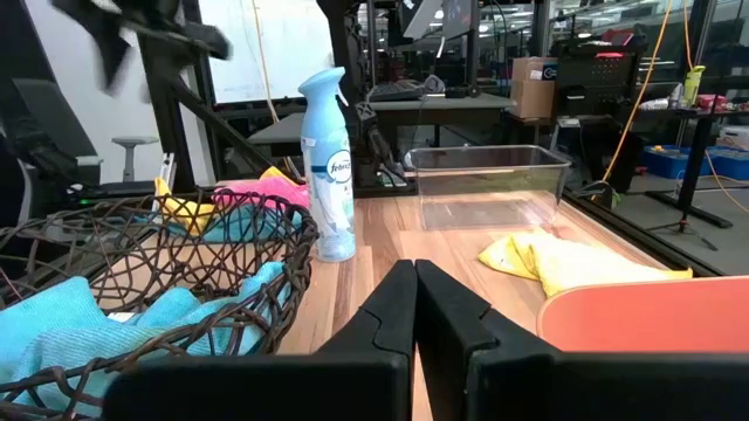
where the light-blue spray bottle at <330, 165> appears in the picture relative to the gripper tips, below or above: above
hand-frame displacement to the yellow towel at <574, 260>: 22 cm right / 16 cm down / 32 cm forward
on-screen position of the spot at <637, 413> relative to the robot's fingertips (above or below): below
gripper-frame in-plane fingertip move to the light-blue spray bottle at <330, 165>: 7 cm left / 6 cm down
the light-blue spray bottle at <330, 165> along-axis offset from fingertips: 36 cm
